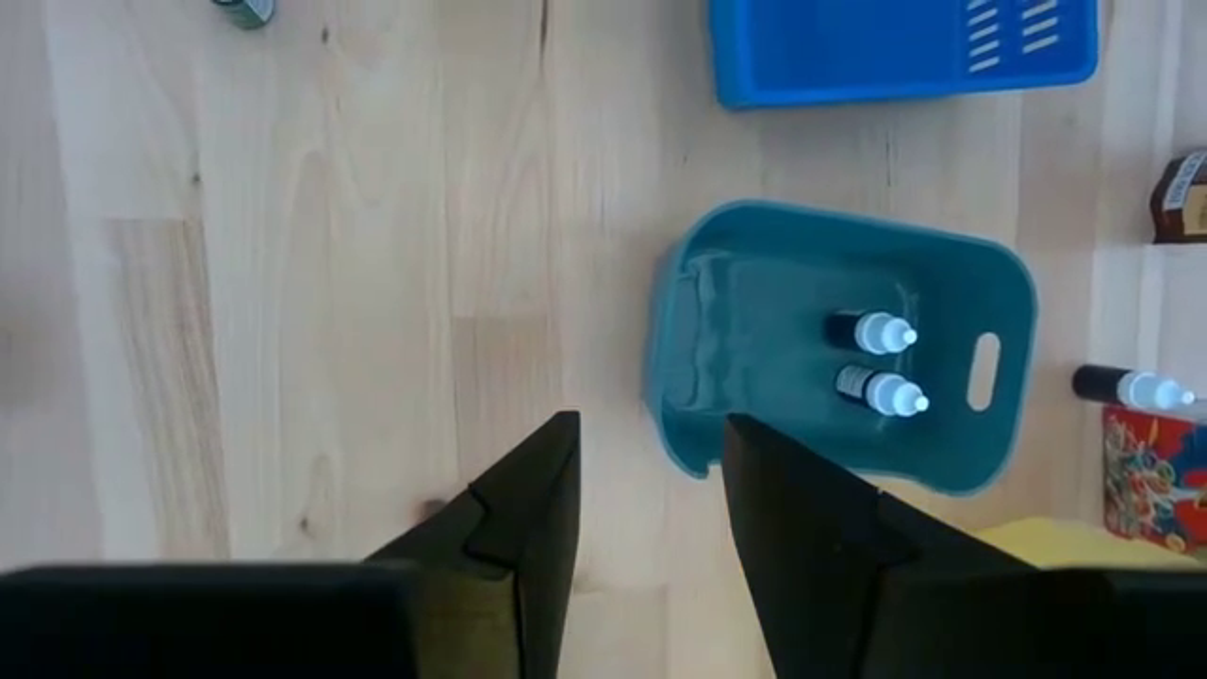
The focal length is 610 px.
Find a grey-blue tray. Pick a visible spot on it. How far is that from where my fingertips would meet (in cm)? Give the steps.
Where the fingertips would meet: pixel (660, 440), depth: about 10.9 cm
Grey-blue tray: pixel (757, 323), depth: about 28.6 cm
Ahead = object depth - fingertip depth = 28.6 - 10.9 = 17.7 cm
Right of the fingertips: about 6.2 cm
Down from the fingertips: about -2.5 cm
Total distance = sqrt(ahead^2 + right^2 + down^2) = sqrt(17.7^2 + 6.2^2 + (-2.5)^2) = 18.9 cm
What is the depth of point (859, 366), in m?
0.293
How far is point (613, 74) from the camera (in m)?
0.266
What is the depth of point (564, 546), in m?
0.085
